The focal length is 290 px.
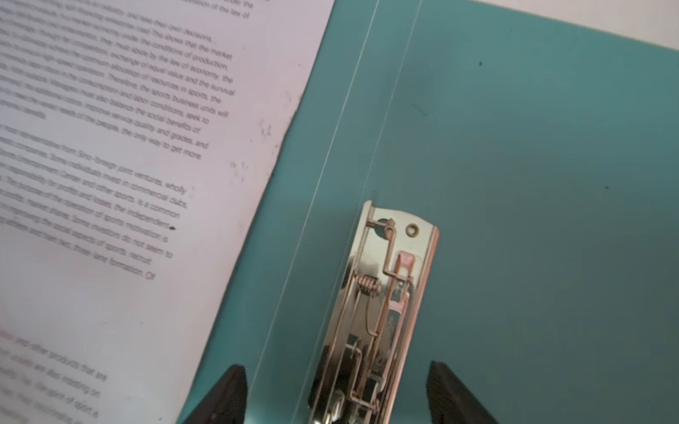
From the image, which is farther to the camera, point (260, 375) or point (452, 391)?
point (260, 375)

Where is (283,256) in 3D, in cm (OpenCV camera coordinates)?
(-2.5, 1.9, 12.7)

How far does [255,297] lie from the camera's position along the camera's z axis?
0.124 metres

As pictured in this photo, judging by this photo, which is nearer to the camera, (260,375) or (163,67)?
(260,375)

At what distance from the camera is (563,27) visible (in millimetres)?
143

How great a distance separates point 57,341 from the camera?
0.399 feet

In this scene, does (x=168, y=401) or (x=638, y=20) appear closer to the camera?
(x=168, y=401)

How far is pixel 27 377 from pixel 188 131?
121 millimetres

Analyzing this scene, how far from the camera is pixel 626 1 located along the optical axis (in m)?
0.146

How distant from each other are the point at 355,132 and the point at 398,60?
41mm

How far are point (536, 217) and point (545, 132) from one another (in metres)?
0.038

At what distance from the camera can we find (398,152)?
13.4 centimetres

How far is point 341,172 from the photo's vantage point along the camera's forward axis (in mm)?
132

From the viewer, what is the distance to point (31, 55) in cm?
14.4

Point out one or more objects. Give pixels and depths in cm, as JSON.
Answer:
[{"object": "metal clip", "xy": [386, 315], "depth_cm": 12.0}]

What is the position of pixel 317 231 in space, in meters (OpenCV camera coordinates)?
(-0.010, 0.008, 0.128)

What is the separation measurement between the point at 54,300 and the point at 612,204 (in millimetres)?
250

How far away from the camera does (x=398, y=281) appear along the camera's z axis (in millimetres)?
123
